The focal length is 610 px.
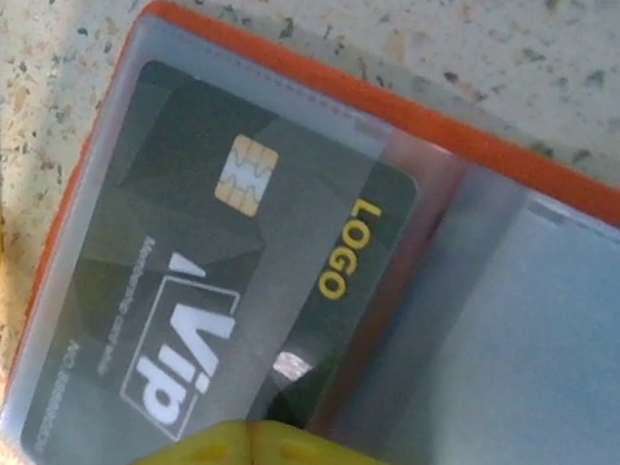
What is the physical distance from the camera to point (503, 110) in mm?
92

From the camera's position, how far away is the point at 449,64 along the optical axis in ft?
0.310

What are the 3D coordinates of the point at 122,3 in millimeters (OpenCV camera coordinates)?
(-38, -47, 119)

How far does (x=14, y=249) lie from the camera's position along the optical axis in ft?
0.443

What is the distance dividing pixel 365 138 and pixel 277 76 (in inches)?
0.75

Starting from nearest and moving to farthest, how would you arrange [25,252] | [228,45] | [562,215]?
[562,215], [228,45], [25,252]

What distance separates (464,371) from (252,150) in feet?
0.155

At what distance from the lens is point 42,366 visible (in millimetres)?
124

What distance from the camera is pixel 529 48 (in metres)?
0.090

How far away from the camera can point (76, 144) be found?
126mm

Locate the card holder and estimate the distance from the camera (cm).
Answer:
(583, 379), 8.4 cm

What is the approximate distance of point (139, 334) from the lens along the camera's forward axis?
0.364ft

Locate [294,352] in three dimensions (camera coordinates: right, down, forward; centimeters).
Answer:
(-0.3, 1.9, 9.7)

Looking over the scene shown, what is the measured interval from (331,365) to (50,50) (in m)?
0.092

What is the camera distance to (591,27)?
87mm

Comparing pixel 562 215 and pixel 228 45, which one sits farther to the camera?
pixel 228 45

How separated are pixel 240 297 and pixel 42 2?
0.273 feet

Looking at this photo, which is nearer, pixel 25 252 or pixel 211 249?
pixel 211 249
